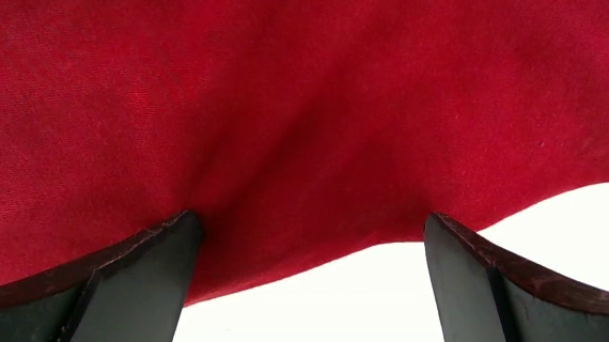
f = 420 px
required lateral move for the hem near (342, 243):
right
